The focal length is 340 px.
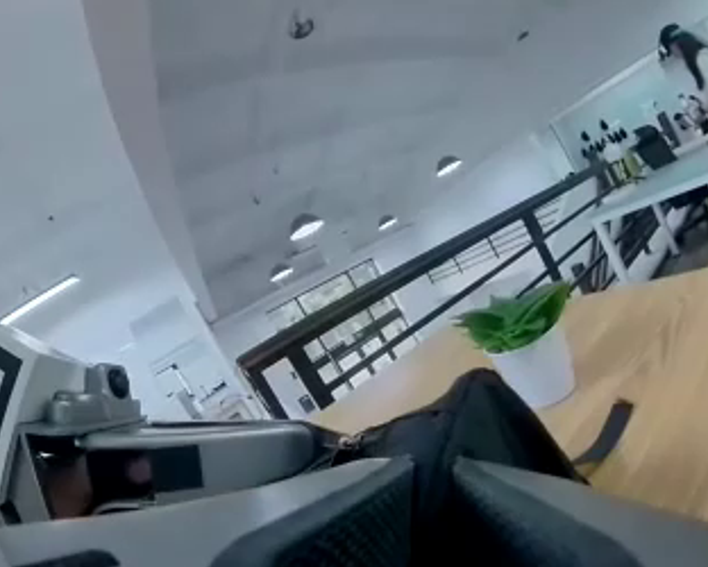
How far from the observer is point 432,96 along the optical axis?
18.094 feet

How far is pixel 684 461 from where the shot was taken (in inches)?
6.77

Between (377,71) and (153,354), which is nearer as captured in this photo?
(377,71)

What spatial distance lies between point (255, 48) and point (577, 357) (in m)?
3.940

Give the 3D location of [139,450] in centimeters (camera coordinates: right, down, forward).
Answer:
(-9.3, 6.8, 13.1)

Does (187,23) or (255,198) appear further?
(255,198)

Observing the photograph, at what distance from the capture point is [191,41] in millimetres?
2720

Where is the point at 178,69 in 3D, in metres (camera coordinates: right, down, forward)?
(-1.765, -2.026, 2.961)

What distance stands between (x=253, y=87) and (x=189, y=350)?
383.1 cm

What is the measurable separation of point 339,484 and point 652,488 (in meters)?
0.269

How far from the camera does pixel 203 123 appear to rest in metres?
3.871

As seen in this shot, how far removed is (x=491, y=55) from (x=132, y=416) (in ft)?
21.391

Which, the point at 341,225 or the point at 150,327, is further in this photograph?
the point at 341,225

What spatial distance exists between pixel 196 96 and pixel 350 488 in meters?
4.286

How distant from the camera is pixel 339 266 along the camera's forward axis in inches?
273.29

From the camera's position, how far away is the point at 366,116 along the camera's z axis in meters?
5.333

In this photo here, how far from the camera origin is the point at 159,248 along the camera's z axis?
499.4cm

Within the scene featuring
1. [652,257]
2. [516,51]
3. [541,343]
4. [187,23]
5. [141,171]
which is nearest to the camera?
[541,343]

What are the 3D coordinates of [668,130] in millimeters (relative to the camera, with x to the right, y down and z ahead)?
(4638, -2461, 3596)

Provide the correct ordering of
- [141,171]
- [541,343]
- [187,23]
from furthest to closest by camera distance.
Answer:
[187,23] > [141,171] > [541,343]

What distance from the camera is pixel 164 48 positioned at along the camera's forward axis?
104.39 inches

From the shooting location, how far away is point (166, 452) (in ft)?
0.439

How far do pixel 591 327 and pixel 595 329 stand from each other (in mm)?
19
